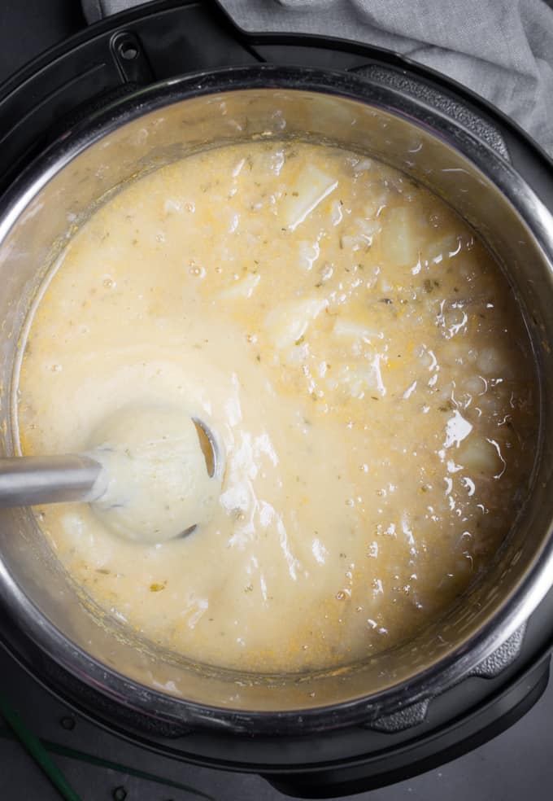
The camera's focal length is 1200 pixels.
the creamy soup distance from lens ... 49.6cm
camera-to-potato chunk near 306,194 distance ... 49.5cm
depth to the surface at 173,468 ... 46.9cm
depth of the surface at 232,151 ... 50.1cm
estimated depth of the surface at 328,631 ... 49.9cm
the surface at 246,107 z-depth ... 47.5cm
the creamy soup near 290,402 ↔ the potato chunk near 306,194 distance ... 8.6cm
